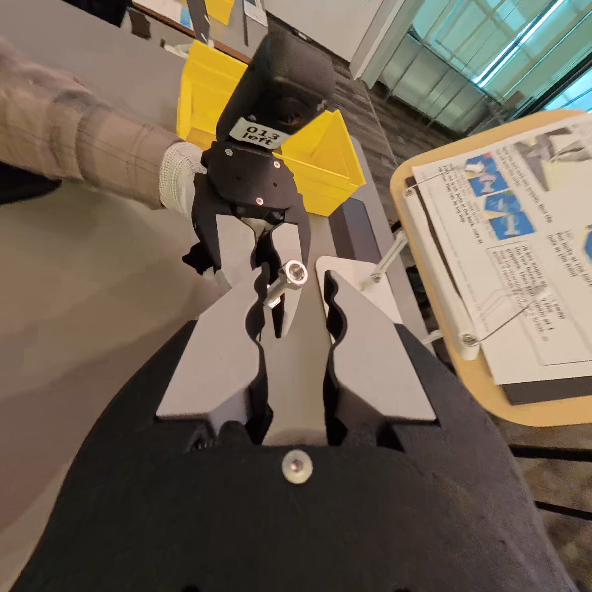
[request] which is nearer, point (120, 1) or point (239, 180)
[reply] Point (239, 180) is closer.
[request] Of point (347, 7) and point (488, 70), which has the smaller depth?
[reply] Should be point (347, 7).
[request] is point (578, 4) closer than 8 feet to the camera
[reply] No.
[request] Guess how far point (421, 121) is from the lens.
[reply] Looks like 15.8 feet.
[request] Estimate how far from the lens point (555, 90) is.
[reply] Approximately 3.8 feet.
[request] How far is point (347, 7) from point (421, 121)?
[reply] Estimated: 7.2 feet.
